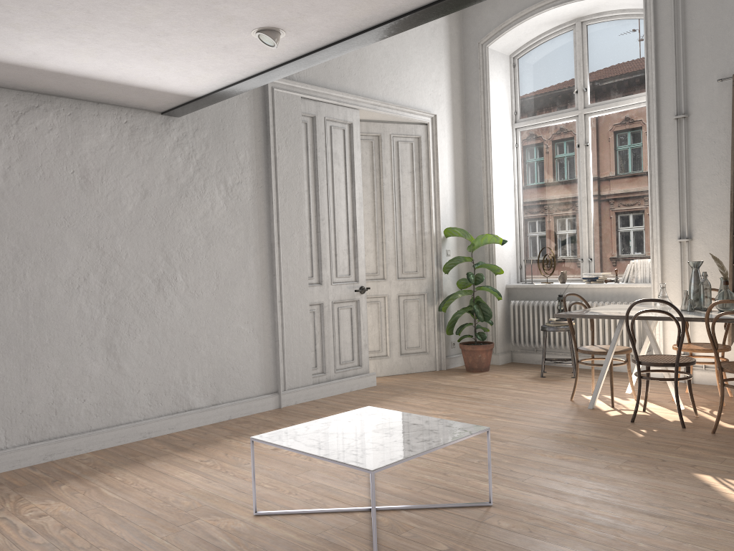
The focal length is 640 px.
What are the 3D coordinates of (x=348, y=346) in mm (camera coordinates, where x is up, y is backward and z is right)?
(-656, -6334, -189)

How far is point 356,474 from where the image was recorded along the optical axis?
3.74m

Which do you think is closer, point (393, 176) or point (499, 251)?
point (393, 176)

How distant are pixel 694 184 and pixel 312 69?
374 centimetres

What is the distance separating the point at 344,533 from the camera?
2.92 m

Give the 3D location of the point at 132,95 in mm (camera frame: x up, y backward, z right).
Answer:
(1278, -4391, -1622)

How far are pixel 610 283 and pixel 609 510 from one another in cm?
410

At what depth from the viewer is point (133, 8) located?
117 inches

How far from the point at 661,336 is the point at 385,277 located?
2.85 m

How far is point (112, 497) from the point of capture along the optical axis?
3516mm

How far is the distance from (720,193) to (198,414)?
498cm

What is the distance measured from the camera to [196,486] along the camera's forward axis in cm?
365

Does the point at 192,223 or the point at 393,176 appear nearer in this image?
the point at 192,223

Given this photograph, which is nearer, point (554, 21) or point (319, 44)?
point (319, 44)

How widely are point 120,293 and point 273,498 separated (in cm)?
210

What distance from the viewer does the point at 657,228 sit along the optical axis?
20.2ft

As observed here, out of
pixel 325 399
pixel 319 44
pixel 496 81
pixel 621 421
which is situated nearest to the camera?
pixel 319 44

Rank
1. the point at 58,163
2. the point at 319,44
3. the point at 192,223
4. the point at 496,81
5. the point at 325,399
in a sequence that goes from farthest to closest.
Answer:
the point at 496,81, the point at 325,399, the point at 192,223, the point at 58,163, the point at 319,44

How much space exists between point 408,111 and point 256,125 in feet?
6.76

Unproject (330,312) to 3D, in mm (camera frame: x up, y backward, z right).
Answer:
(-304, -6143, -350)

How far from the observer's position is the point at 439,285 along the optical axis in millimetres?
7288

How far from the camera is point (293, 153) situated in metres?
5.81

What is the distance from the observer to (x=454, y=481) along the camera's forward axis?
3.56 meters
